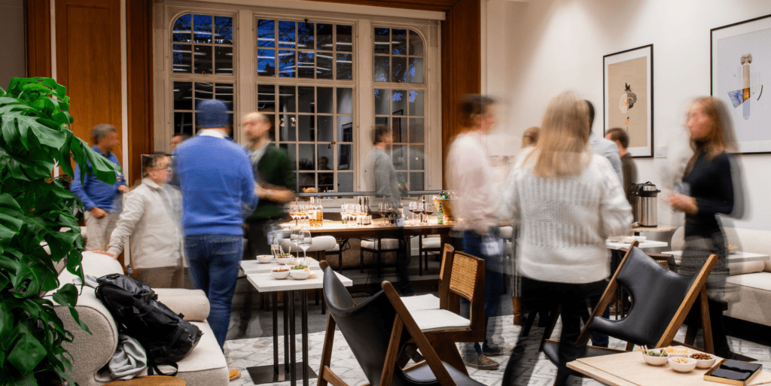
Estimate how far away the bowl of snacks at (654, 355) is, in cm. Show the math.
Edge pixels: (642, 354), (668, 357)
Real size ≈ 8.7 cm
Apparent size = √((668 − 642)² + (357 − 354)²) = 26 px
Focal length ≈ 560 px
Distance from the camera = focal length × real size ÷ apparent size = 560 × 8.7 ÷ 26 = 187.4 cm
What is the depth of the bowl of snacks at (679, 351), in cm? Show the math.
Edge pixels: (666, 351), (689, 351)
Real size ≈ 7.7 cm
Apparent size = 689 − 666 = 23 px
Distance from the camera = focal length × real size ÷ apparent size = 560 × 7.7 ÷ 23 = 187.5 cm
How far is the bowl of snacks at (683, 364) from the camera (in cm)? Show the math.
Edge pixels: (667, 362), (696, 364)
Real size ≈ 8.9 cm
Apparent size = √((696 − 667)² + (364 − 362)²) = 29 px
Distance from the camera = focal length × real size ÷ apparent size = 560 × 8.9 ÷ 29 = 171.9 cm
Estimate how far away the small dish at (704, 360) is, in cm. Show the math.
Edge pixels: (689, 357), (716, 357)
Real size ≈ 8.5 cm
Apparent size = 716 − 689 = 27 px
Distance from the camera = focal length × real size ÷ apparent size = 560 × 8.5 ÷ 27 = 176.3 cm
